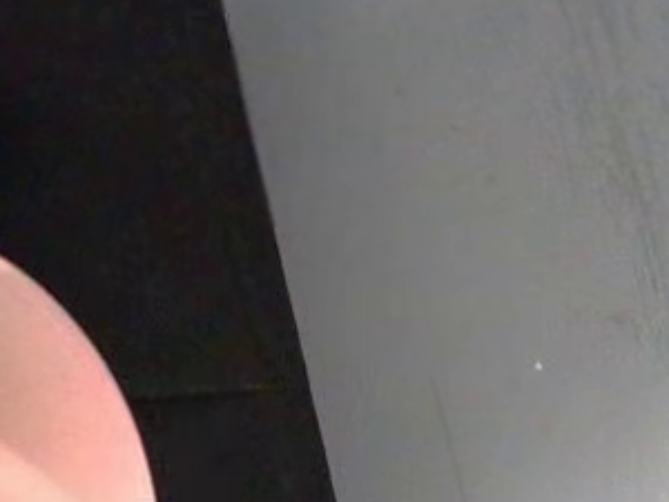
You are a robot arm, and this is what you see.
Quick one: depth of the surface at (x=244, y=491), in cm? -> 38.8 centimeters
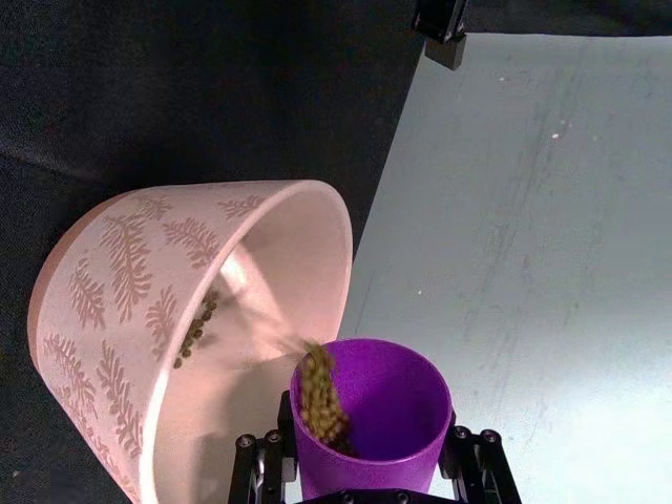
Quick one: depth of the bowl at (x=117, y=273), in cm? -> 12.1 centimeters
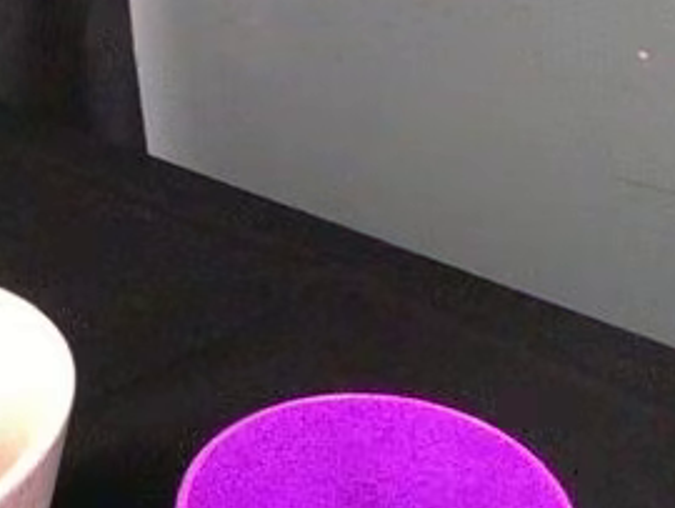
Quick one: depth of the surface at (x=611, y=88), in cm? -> 69.6 centimeters
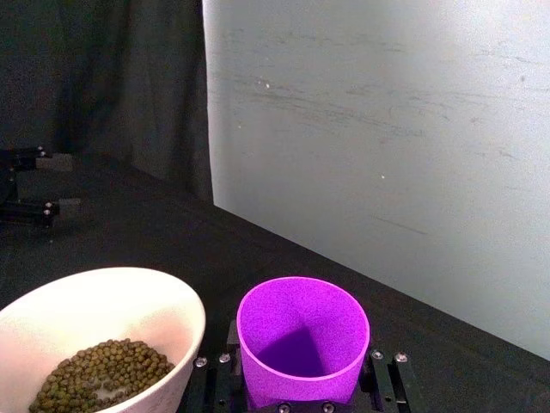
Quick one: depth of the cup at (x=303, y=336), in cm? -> 16.3 centimeters
